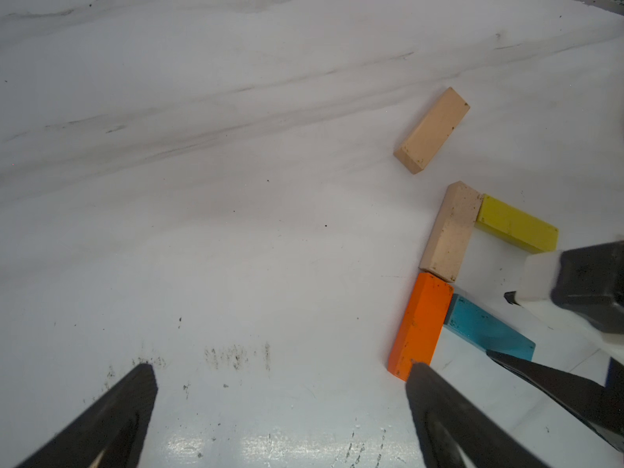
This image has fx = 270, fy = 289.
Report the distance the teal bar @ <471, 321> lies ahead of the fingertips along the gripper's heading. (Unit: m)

0.113 metres.

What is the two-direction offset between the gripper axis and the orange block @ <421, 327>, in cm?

Right: 12.0 centimetres / down: 8.5 centimetres.

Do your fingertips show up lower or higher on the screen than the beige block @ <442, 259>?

Lower.

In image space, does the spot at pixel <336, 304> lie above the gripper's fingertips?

Yes.

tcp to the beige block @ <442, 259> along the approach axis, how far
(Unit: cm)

13.9 centimetres.

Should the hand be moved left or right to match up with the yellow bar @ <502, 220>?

Right.

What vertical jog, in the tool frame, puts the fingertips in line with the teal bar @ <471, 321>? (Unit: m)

Down: 0.087 metres.

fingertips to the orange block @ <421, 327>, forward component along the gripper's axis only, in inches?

4.2 inches.

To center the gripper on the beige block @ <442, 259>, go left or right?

Right.

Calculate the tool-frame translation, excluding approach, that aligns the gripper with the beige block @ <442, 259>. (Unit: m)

Right: 0.144 metres / down: 0.042 metres.

